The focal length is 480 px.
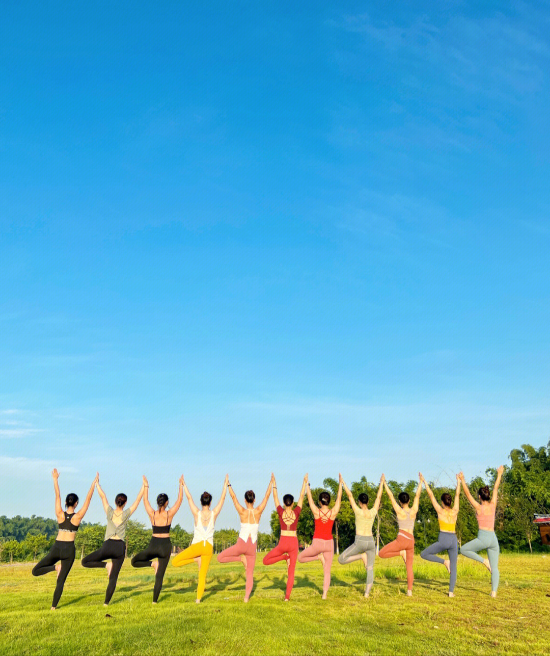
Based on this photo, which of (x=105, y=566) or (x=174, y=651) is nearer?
(x=174, y=651)

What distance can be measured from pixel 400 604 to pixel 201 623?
219 inches

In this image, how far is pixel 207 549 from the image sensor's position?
13.2 metres

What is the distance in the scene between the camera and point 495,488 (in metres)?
14.4

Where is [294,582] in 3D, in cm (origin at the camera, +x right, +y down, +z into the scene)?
(74, 967, 1834)

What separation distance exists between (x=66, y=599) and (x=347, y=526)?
4703 centimetres

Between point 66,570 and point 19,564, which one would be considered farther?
point 19,564

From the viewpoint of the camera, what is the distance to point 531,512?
172 feet

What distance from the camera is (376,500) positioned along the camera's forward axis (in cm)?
1416

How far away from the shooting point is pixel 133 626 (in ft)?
33.1

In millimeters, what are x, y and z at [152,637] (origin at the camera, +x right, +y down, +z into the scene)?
(-2327, 5884, 9180)

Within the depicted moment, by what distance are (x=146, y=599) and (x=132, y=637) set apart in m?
4.88

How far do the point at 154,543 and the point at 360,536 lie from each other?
5.76 meters

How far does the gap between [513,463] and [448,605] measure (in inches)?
2244

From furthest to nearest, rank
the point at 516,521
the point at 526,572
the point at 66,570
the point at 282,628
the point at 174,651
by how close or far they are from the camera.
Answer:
1. the point at 516,521
2. the point at 526,572
3. the point at 66,570
4. the point at 282,628
5. the point at 174,651

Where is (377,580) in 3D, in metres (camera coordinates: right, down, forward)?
(3.82, 9.45, 18.06)

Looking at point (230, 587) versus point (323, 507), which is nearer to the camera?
point (323, 507)

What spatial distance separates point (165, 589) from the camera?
16.5m

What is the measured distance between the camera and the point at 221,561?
13164 mm

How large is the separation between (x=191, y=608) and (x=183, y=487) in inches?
117

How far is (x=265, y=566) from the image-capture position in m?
33.7

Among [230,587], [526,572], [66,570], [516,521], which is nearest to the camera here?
[66,570]

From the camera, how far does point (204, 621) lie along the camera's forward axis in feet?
34.6
